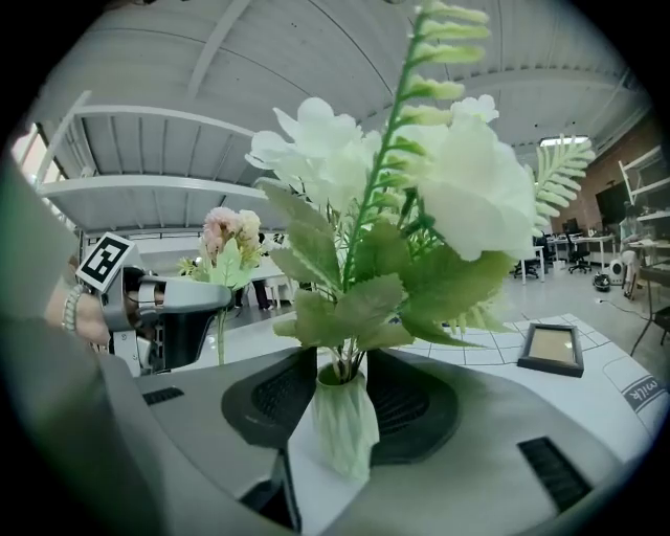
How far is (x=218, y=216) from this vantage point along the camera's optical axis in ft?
0.702

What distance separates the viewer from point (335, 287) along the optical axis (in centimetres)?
9.5

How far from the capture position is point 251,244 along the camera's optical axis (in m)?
0.225

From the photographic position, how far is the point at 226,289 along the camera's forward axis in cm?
16.5

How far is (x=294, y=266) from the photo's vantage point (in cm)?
9.8

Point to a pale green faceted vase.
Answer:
(344, 424)

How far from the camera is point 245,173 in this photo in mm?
1079

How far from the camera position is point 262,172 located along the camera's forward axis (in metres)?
1.125

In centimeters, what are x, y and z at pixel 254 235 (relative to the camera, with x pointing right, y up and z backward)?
(-13.1, 5.4, -22.9)

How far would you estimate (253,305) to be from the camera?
3801 mm

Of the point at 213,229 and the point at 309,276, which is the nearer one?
the point at 309,276

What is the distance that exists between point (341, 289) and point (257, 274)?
0.752 metres

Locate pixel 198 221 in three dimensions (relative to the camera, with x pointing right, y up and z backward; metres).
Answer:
(-0.975, 0.336, -0.866)

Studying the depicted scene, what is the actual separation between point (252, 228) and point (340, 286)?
202 mm

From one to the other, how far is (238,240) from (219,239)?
0.100 feet

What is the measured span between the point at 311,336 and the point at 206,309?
13.5 cm
